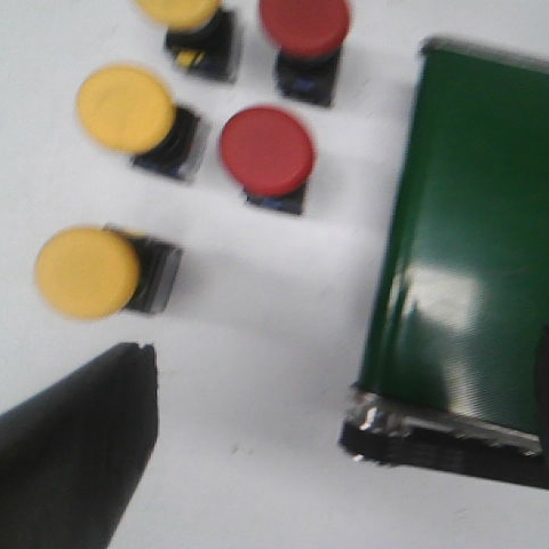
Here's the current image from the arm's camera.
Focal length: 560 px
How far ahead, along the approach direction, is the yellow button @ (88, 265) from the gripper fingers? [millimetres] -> about 105 millimetres
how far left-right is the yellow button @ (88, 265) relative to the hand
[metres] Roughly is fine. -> 0.10 metres left
